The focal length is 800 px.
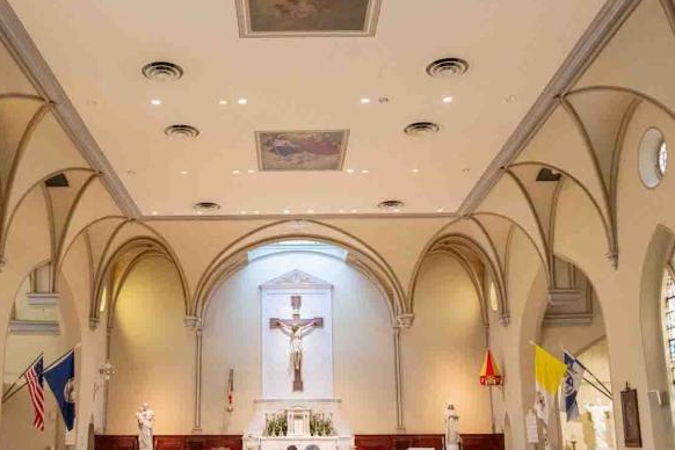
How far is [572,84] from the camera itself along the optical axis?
11902 millimetres

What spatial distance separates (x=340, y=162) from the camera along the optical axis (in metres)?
15.1

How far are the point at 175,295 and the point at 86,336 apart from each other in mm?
3864

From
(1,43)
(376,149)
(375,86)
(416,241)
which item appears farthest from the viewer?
(416,241)

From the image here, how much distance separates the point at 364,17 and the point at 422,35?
92 cm

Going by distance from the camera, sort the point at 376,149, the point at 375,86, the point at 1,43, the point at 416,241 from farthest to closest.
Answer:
the point at 416,241
the point at 376,149
the point at 375,86
the point at 1,43

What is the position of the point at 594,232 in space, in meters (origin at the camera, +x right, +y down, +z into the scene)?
(4.64, 0.15, 15.03)

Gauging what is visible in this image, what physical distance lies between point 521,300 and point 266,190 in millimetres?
7414

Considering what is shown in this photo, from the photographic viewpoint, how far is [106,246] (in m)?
20.0

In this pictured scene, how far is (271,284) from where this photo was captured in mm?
23890

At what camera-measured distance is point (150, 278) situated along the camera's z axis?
2347 centimetres

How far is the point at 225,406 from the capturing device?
74.8ft

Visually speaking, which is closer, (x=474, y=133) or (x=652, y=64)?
(x=652, y=64)

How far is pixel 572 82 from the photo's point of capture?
11870mm

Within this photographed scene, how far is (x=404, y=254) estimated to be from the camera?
2160 centimetres

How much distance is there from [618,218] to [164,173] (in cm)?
822

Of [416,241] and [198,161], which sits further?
[416,241]

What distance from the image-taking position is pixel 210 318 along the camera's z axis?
77.4 ft

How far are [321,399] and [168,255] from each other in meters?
6.08

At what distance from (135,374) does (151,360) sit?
609 millimetres

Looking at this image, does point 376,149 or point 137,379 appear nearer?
point 376,149

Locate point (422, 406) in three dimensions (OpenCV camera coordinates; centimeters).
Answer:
(243, 523, 2327)

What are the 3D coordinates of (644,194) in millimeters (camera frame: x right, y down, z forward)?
(4669, -461, 12748)
